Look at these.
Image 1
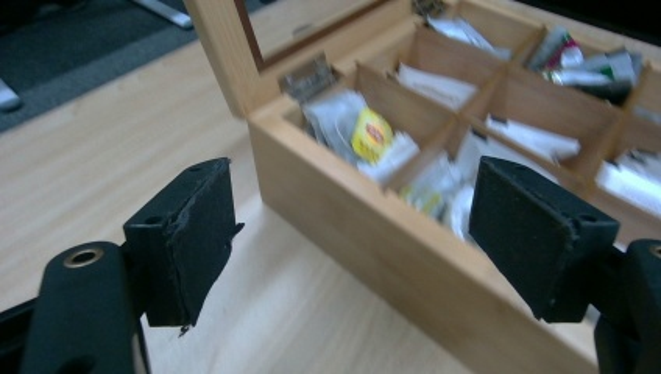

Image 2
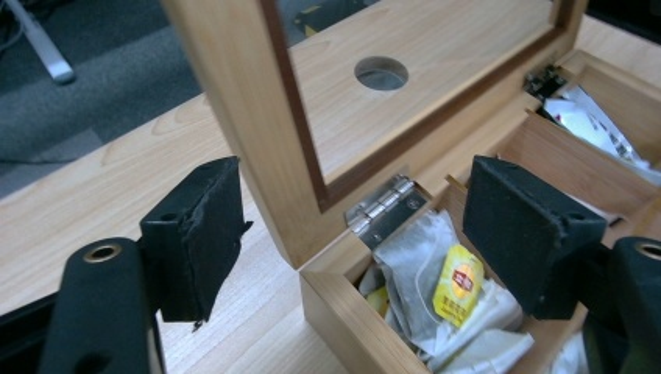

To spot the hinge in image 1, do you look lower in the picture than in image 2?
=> no
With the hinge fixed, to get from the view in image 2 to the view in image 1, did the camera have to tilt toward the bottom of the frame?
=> yes
